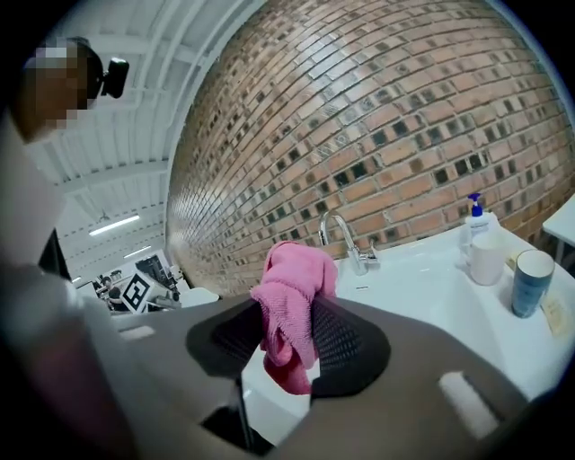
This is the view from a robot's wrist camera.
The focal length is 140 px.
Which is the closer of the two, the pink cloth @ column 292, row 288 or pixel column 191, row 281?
Going with the pink cloth @ column 292, row 288.
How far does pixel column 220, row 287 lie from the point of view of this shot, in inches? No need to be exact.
I'd estimate 63 inches.
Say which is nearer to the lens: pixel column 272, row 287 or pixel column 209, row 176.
The closer one is pixel column 272, row 287.
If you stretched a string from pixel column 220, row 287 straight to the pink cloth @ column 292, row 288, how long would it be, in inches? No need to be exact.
About 75 inches, straight-line.
